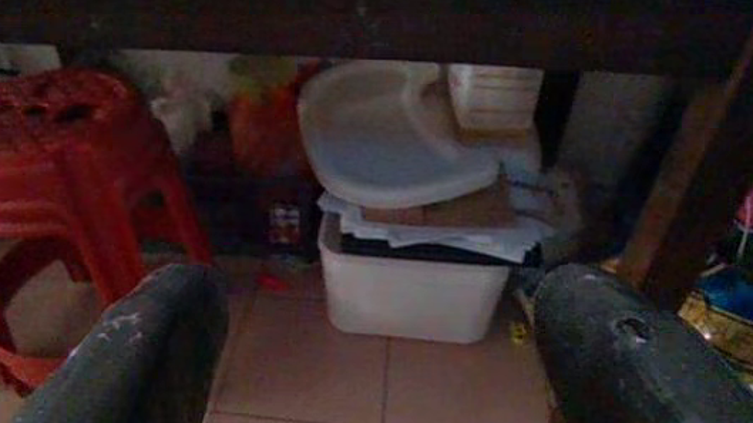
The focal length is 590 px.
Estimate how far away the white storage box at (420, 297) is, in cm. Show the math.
Real span ≈ 29.5 cm
Endpoints: (323, 268), (490, 318)
Span in the image = √((490 − 323)² + (318 − 268)²) = 174 px
Depth = focal length × real span ÷ span in the image = 590 × 29.5 ÷ 174 = 100.0 cm
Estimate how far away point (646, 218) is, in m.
0.626
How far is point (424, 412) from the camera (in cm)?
93.9
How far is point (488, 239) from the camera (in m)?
0.868
